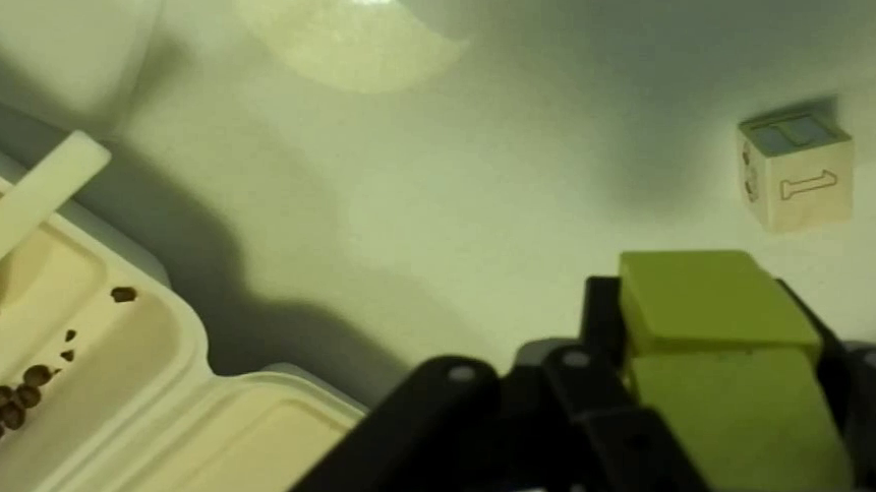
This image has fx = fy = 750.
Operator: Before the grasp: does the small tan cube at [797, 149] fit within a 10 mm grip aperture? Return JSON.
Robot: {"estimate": false}
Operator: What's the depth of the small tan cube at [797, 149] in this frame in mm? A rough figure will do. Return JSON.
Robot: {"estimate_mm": 243}
